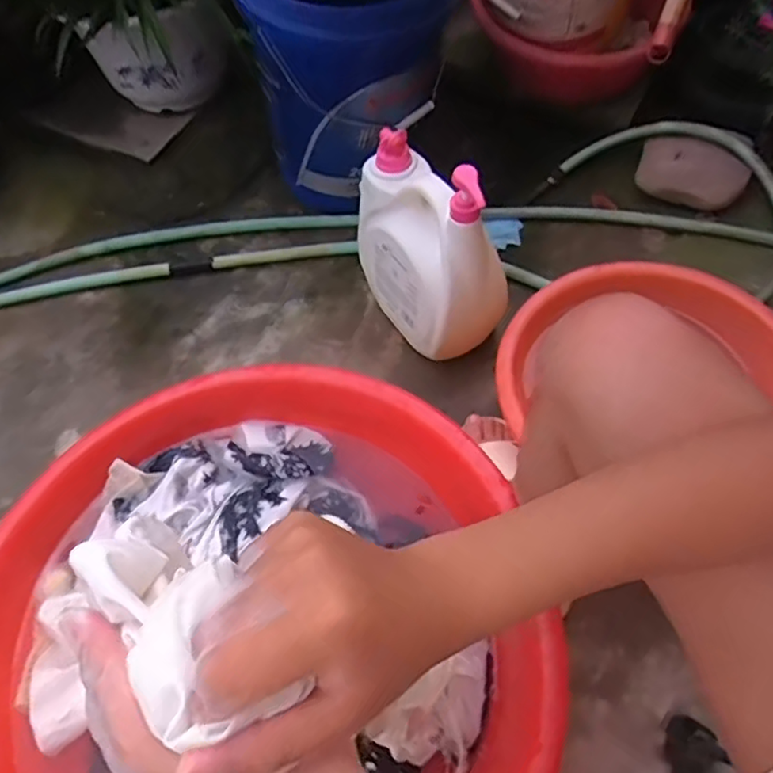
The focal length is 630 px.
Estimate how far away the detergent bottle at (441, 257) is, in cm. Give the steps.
Edge pixels: (384, 127), (446, 360)
Real size ≈ 32.7 cm
Size in pixels = √((446 - 384)² + (360 - 127)²) = 241 px
Depth = focal length × real size / size in pixels = 630 × 32.7 / 241 = 85.5 cm
